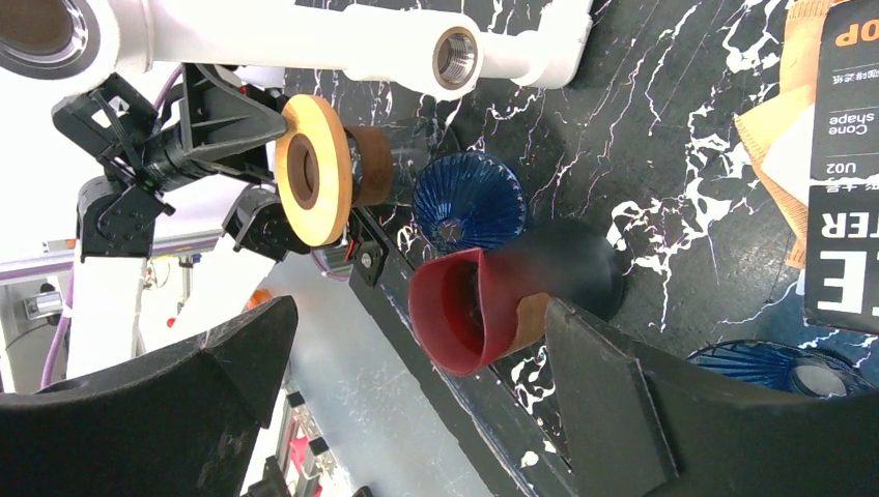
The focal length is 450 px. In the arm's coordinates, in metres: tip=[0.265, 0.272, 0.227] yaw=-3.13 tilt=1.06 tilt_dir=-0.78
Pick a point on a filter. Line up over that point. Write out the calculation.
Filter: pixel (816, 373)
Going straight down, the gripper lands at: (687, 237)
Offset right in the image ≈ 0.072 m
Offset up in the image ≈ -0.065 m
Image right, in the arm's axes = (cos(yaw), sin(yaw)) = (cos(-3.13), sin(-3.13)) = (-1.000, -0.012)
Image up, in the arm's axes = (-sin(yaw), cos(yaw)) = (0.012, -1.000)
Move = offset right * image right + offset up * image up = 0.072 * (-1.000, -0.012) + (-0.065) * (0.012, -1.000) = (-0.073, 0.064) m
Goal = tip + move = (0.265, 0.272) + (-0.073, 0.064) = (0.192, 0.336) m
Length of the move = sqrt((-0.073)^2 + 0.064^2) = 0.097 m
Lined up to begin with (within 0.02 m)? 0.097 >= 0.02, so no
